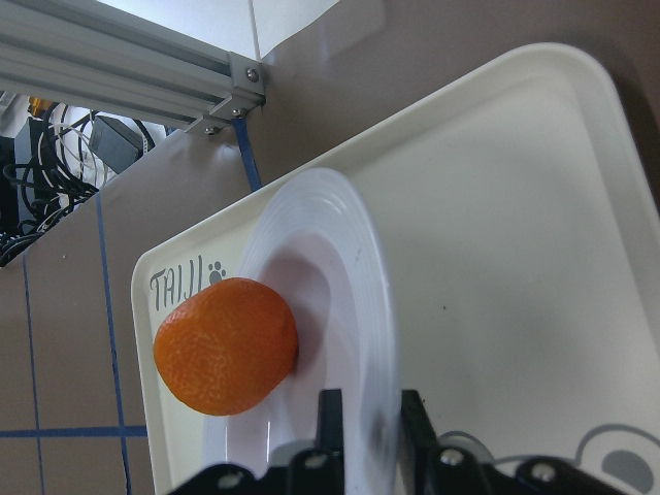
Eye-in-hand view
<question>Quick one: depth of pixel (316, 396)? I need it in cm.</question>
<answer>22.5 cm</answer>
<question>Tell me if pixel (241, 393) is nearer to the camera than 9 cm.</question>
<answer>no</answer>
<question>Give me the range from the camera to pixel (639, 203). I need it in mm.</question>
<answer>175 mm</answer>
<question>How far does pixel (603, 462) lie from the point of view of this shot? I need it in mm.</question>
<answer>183 mm</answer>
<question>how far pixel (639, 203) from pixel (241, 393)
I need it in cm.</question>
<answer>17.7 cm</answer>
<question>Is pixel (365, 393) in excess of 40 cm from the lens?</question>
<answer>no</answer>
